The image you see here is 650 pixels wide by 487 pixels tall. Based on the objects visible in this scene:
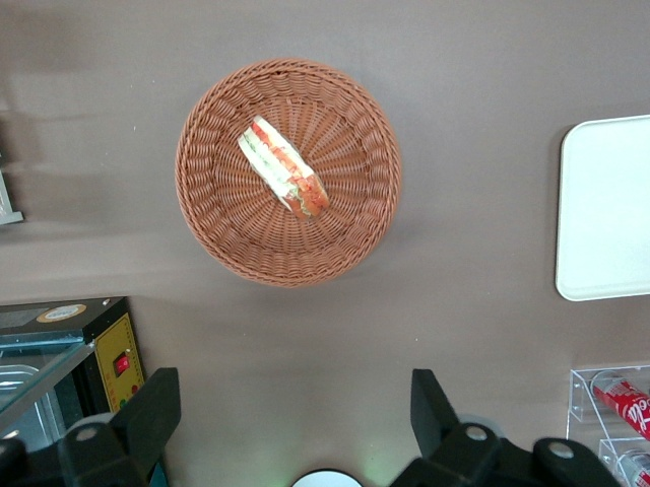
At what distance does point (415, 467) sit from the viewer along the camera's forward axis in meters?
0.086

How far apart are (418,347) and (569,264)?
0.262 meters

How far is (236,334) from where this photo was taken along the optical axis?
629 mm

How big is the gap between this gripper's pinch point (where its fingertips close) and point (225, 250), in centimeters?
40.5

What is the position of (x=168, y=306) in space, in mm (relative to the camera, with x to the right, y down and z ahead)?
(-251, 91, 618)

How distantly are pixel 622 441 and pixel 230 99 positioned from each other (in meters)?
0.825

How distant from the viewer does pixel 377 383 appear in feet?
2.134

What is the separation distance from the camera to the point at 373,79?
1.751ft

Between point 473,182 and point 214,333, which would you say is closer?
point 473,182

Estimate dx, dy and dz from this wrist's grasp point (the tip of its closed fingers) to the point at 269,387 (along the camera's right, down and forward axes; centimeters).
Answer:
(-8.4, 17.7, 48.9)

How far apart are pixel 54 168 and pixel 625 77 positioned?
807 mm

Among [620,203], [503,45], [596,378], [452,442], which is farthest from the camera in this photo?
[596,378]

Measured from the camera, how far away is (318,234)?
574mm

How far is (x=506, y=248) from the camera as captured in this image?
59.2cm

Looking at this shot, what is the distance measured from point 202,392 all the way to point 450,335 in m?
0.419

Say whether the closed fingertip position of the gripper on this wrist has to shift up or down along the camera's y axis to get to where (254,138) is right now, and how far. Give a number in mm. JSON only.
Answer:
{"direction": "up", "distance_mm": 194}

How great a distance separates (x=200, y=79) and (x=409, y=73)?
0.934 feet

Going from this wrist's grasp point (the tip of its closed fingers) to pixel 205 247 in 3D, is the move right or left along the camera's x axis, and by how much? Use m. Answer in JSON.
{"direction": "left", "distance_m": 0.153}

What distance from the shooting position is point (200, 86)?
1.761ft

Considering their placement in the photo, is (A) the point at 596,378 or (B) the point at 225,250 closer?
(B) the point at 225,250

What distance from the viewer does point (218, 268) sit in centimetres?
60.1

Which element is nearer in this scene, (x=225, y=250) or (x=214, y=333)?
(x=225, y=250)

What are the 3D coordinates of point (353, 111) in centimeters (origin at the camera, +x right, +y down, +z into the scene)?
(3.4, -18.0, 51.4)

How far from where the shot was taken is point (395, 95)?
0.539 metres

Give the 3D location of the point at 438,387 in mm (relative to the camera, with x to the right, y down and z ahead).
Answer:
(36, 45, 128)

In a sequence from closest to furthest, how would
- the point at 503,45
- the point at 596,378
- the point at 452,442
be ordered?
the point at 452,442
the point at 503,45
the point at 596,378

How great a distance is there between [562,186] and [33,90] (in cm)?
75.5
